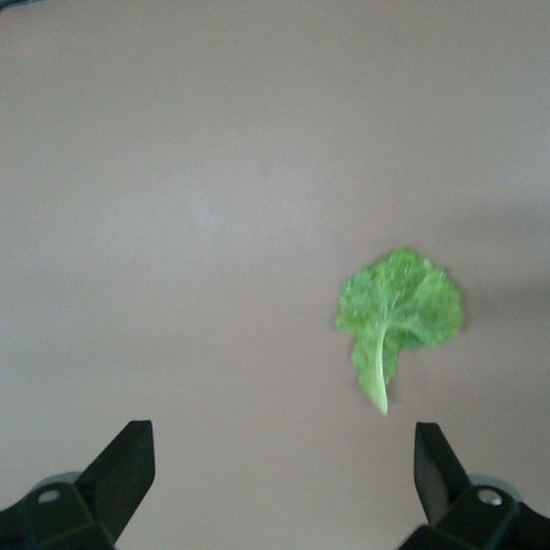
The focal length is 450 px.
The lettuce at <399, 313>: left or right of the hand? right
How far away does the lettuce at <399, 313> sit from the point where this was shot, in inches? Leave out the unit. 18.6
